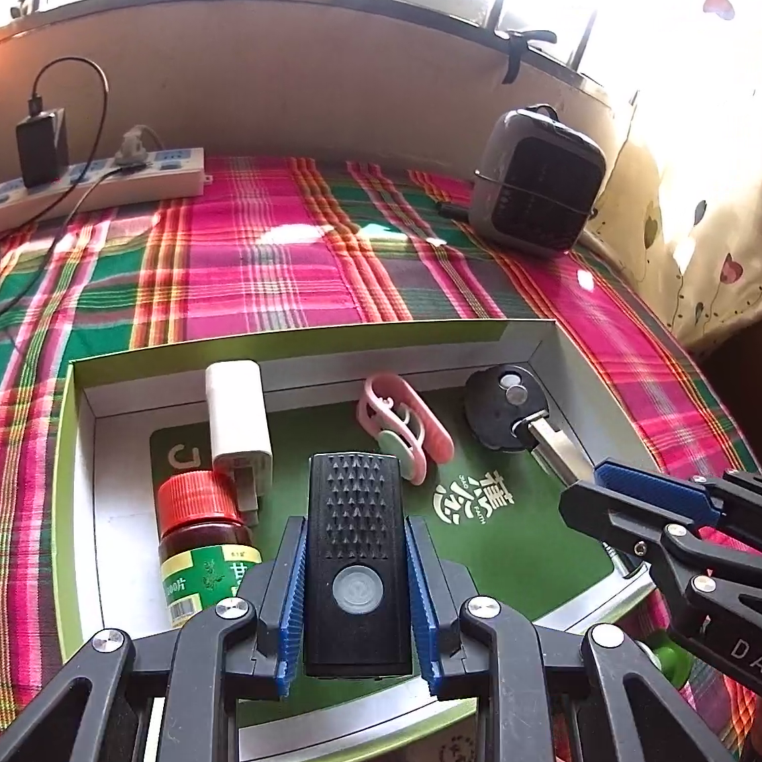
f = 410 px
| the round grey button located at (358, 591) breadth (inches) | 0.5 |
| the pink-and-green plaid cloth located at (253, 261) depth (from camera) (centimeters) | 24.2 |
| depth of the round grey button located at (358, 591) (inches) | 4.0 |
